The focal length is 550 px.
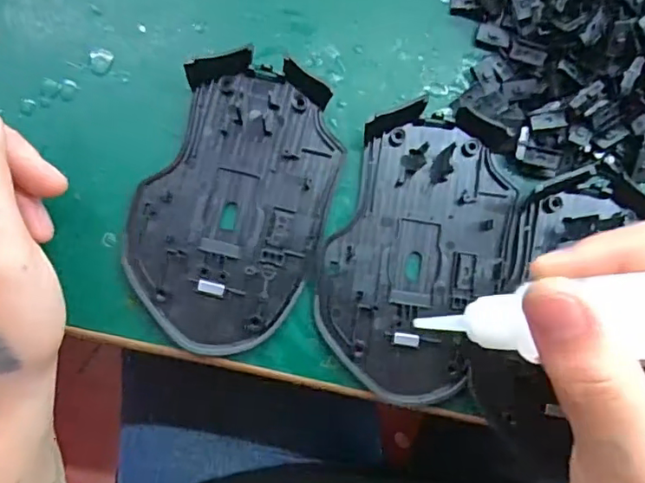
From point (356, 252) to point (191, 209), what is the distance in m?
0.069

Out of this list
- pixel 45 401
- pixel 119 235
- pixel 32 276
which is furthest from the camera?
pixel 119 235

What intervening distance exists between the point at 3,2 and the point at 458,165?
0.196m

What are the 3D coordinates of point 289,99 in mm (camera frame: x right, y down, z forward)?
(-14, -58, 224)

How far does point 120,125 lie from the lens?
22.0cm

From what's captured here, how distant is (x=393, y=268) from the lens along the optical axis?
0.731 ft

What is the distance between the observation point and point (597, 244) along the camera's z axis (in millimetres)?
155

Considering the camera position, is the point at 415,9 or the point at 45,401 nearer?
the point at 45,401

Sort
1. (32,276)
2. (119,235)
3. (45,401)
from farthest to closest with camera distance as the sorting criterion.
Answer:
(119,235)
(45,401)
(32,276)

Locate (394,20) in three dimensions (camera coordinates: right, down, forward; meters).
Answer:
(0.030, -0.093, 0.231)

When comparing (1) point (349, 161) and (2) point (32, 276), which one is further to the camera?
(1) point (349, 161)

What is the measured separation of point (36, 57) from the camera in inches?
8.52

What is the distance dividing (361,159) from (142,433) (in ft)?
0.916

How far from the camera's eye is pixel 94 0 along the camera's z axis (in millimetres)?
222

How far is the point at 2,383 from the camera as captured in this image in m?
0.177

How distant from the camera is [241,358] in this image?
0.219 meters

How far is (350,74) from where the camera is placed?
0.228 meters

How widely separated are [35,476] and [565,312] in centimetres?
19.7

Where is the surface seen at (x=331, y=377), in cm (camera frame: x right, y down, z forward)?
(0.4, 5.5, 22.0)

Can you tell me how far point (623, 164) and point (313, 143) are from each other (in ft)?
0.417

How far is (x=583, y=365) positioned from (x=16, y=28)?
0.768ft

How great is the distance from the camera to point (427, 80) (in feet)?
0.759
